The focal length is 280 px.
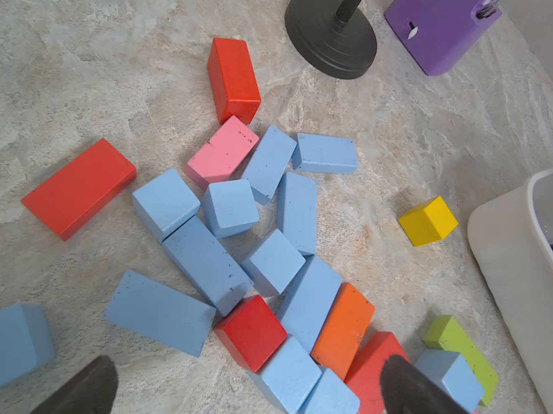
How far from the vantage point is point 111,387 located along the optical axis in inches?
3.42

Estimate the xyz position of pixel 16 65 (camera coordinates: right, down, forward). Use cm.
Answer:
(-17.9, -9.2, 17.4)

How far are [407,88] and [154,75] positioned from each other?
28.9 centimetres

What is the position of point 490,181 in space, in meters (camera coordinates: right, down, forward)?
(0.250, -0.028, 0.356)

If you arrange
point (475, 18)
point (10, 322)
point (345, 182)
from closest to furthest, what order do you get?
1. point (10, 322)
2. point (345, 182)
3. point (475, 18)

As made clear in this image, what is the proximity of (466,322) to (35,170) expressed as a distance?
1.170ft

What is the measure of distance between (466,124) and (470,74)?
0.096 meters

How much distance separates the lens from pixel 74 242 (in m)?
0.157

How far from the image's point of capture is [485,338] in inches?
10.67

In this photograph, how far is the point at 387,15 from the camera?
379 millimetres

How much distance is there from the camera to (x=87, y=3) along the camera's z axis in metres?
0.211

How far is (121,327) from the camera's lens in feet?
0.507

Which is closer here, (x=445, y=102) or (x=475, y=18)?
(x=475, y=18)

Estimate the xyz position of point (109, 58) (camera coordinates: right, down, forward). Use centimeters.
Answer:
(-13.0, -10.8, 20.4)

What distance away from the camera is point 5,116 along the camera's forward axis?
16.2 centimetres

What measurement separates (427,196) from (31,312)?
0.329 metres

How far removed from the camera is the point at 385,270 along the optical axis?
9.79 inches

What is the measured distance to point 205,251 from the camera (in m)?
0.175

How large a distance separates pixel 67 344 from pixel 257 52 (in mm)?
265

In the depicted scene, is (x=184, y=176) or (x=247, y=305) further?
(x=184, y=176)

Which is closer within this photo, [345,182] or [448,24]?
[345,182]

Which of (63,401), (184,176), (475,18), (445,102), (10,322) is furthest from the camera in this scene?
(445,102)

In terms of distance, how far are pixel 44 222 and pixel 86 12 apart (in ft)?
0.556
